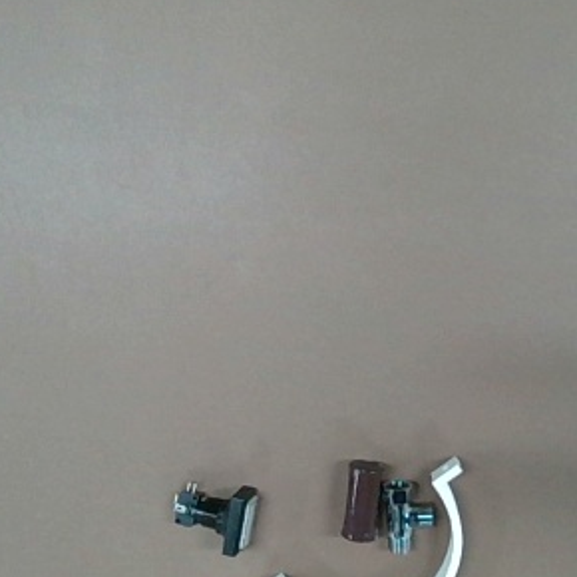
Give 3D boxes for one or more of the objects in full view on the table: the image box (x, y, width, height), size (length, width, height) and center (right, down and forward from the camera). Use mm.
- black metal connector: [173, 481, 86, 76], [65, 47, 29], [-59, 184, 615] mm

